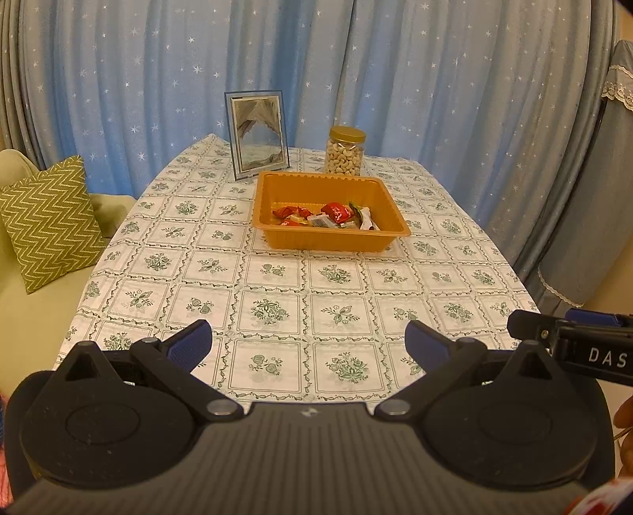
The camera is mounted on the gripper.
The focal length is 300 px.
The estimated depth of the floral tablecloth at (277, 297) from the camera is 43.5 cm.
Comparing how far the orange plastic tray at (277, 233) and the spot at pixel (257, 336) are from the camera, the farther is the orange plastic tray at (277, 233).
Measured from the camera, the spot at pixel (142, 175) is 101.8 cm away.
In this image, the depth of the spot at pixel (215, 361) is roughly 33.6 cm.
